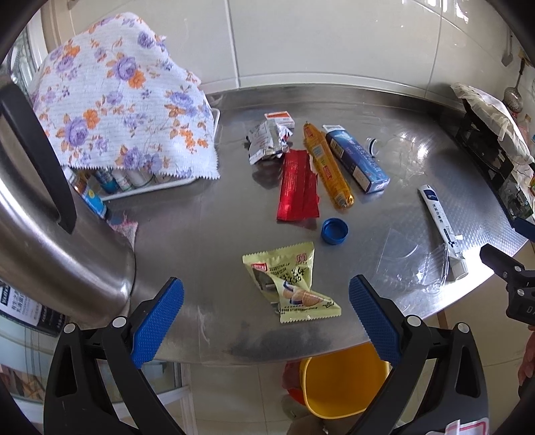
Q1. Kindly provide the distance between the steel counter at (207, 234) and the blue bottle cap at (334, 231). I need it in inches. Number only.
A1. 6.2

